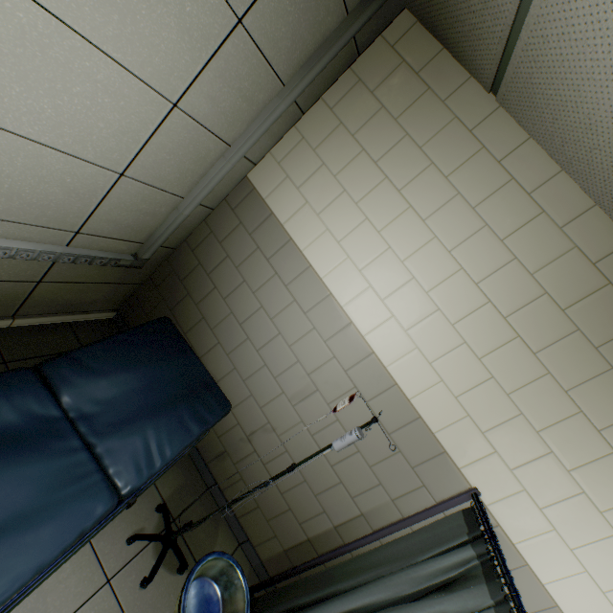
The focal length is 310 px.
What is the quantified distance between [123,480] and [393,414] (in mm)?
1554

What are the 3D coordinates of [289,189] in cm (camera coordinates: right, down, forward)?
(-12, -85, 223)

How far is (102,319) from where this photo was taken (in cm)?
281

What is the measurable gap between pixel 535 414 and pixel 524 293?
70cm

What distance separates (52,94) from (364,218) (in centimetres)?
165

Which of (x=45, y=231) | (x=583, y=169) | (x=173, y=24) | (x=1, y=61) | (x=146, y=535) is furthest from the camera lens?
(x=146, y=535)

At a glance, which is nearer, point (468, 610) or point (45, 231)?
point (468, 610)

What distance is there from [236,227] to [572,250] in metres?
2.15

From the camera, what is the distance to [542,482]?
5.79 feet

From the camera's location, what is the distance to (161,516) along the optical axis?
219 centimetres

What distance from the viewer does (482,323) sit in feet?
6.02

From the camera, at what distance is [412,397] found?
200 centimetres

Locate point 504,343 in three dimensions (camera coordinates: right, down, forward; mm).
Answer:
(1161, 216, 1799)

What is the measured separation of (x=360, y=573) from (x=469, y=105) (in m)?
2.76

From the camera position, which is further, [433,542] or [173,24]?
[433,542]

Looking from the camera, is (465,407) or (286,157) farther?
(286,157)

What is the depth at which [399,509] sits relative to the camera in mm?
2057

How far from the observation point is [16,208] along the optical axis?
5.00ft

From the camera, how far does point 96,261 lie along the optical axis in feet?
6.80

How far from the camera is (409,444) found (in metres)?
2.02

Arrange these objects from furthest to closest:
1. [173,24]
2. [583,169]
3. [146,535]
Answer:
[146,535], [583,169], [173,24]

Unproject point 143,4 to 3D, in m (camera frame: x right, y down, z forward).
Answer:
(-0.62, -1.14, 1.16)

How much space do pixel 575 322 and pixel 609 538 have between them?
119cm
